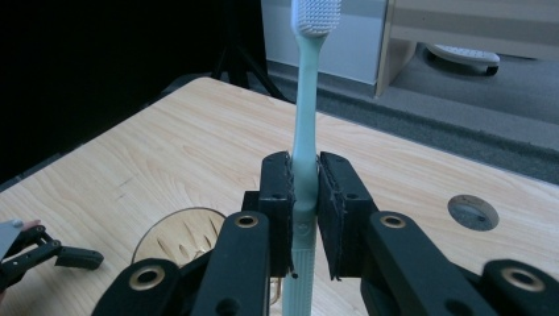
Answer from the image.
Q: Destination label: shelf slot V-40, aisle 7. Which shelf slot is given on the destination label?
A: Slot V-40
Q: Looking at this photo, is pixel (476, 34) or pixel (433, 192) farther from where the picture was taken? Answer in JSON.
A: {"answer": "pixel (476, 34)"}
Q: What's the straight distance from the pale green toothbrush near (305, 144) over to pixel (492, 116)? Measure in centimetres. Answer in JSON.
A: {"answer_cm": 156.3}
Q: Order pixel (95, 295) and pixel (108, 235) by distance to the camera: which is closest? Answer in JSON.
A: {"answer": "pixel (95, 295)"}
Q: Depth check: which is nearer the camera, the pale green toothbrush near (305, 144) or pixel (86, 275)? Answer in JSON.
A: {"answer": "pale green toothbrush near (305, 144)"}
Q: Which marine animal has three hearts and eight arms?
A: The octopus
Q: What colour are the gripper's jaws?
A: The gripper's jaws are black.
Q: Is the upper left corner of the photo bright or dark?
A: The upper left corner is very dark, almost black.
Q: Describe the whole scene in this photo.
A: A black gripper holds a pale green toothbrush upright above a light wood-grain table. A round, see-through brownish object sits on the table behind the gripper, and there is a round metallic-looking disc set on the right side. Beyond the table are a grey floor, pale panels and a dark area.
